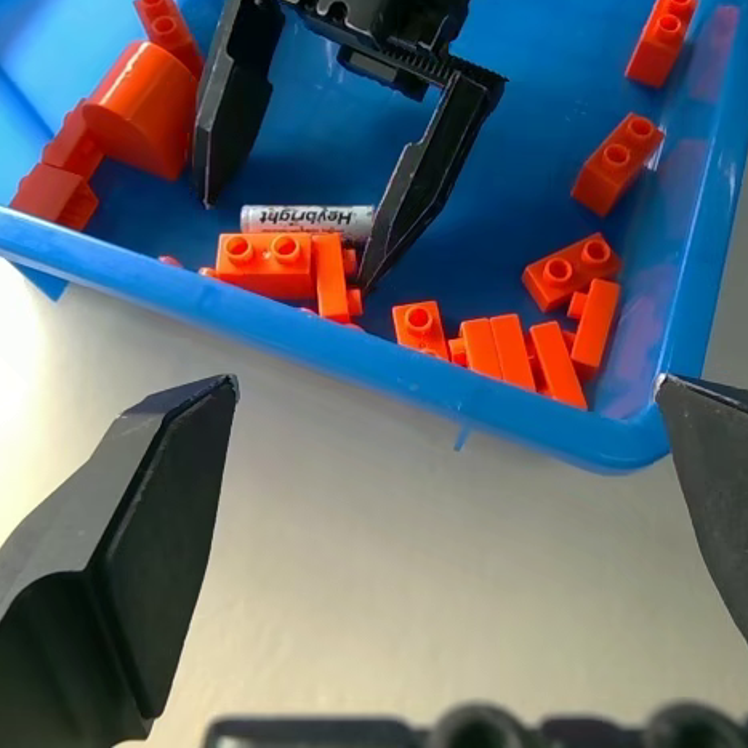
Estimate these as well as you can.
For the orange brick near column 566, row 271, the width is 1.5 centimetres.
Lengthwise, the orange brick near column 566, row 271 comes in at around 3.0 centimetres.
